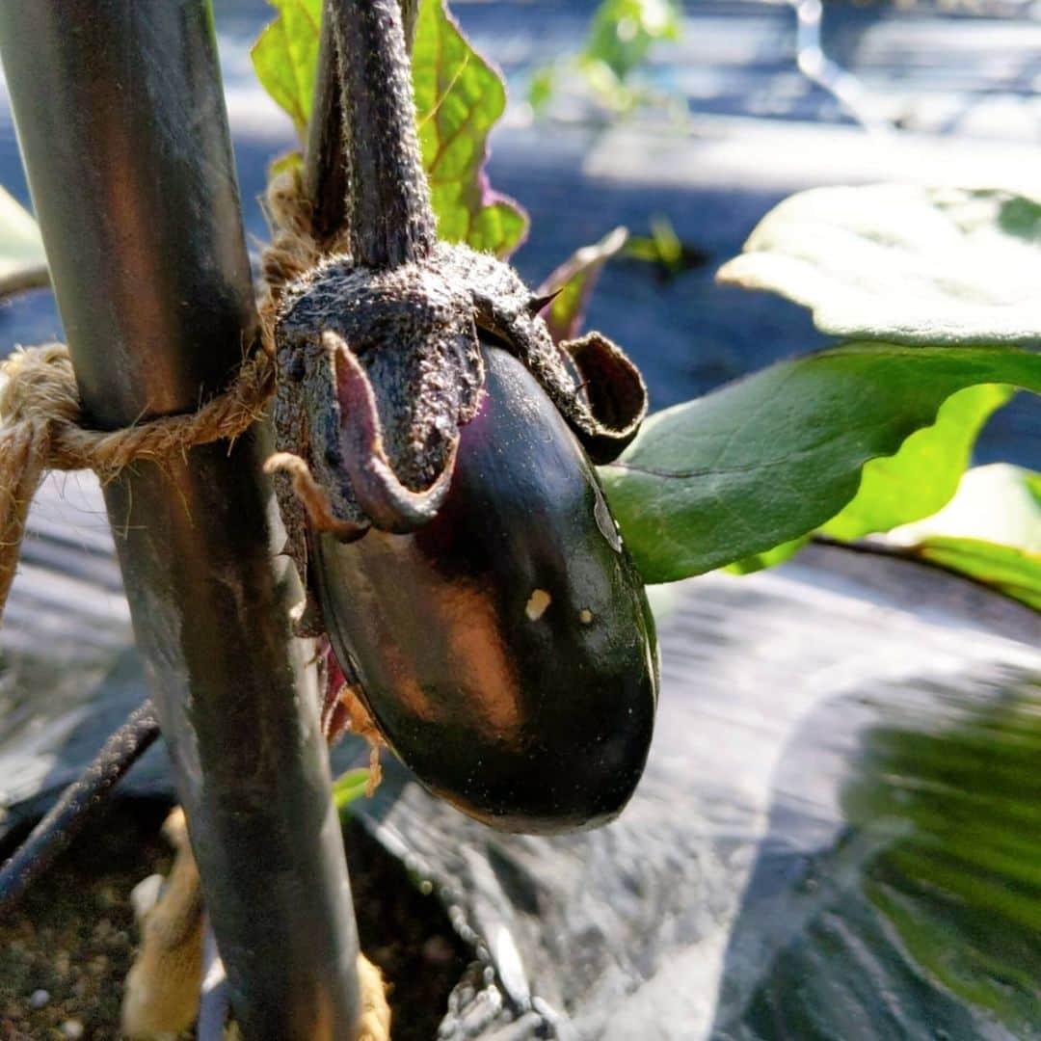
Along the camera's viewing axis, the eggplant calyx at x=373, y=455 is 22 cm out.
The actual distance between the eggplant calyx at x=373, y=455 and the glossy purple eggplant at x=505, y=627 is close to 4 cm.
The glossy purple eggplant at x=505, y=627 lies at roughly 24 cm from the camera.
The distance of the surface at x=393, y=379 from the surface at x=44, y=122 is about 6 cm.
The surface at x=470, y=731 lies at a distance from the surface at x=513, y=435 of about 4 cm.
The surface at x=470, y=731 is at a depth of 25 cm.
